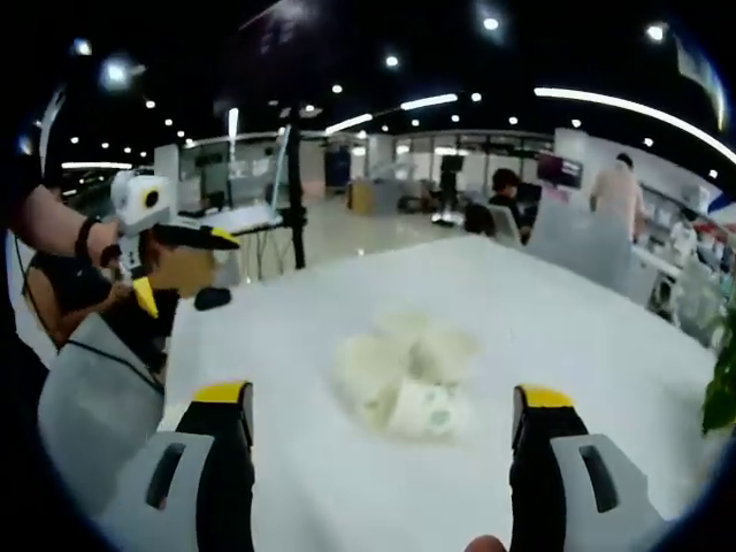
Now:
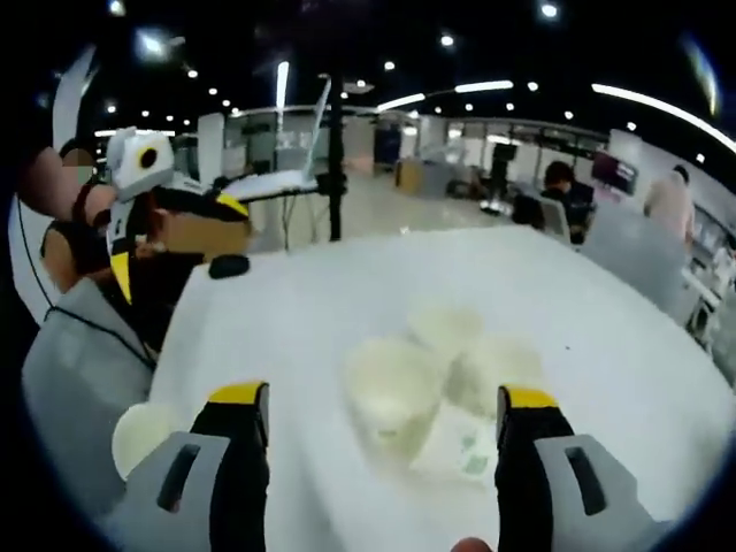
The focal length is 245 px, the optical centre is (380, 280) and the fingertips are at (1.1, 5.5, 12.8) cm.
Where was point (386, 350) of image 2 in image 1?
[361, 354]
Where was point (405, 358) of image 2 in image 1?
[377, 360]
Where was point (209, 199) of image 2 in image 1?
[204, 233]
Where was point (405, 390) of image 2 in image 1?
[380, 387]
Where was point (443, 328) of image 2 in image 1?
[407, 331]
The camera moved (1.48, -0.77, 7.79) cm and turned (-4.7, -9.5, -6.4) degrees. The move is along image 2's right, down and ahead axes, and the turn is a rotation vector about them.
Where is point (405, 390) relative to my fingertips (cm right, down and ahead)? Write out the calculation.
In image 1: (380, 387)
Lens distortion: too large to triangulate
Depth by eye ≈ 16.7 cm
Right of the camera ≈ 1.8 cm
Down from the camera ≈ 8.1 cm
From the fingertips = (right, down, depth) - fingertips = (1.8, 8.1, 16.7) - (1.1, 5.5, 12.8) = (0.7, 2.6, 3.9) cm
Between the fingers? no
